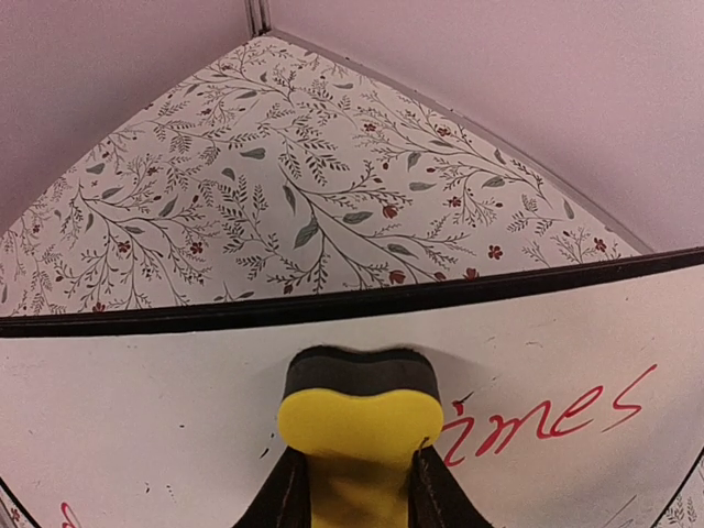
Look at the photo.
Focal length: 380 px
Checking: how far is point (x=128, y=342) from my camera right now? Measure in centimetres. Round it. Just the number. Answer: 9
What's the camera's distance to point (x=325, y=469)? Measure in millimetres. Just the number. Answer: 83
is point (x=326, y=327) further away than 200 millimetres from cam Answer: nope
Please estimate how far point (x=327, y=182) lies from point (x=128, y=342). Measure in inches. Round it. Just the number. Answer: 13
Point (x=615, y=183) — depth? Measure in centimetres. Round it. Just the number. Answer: 38
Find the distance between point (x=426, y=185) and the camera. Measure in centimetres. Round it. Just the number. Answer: 40
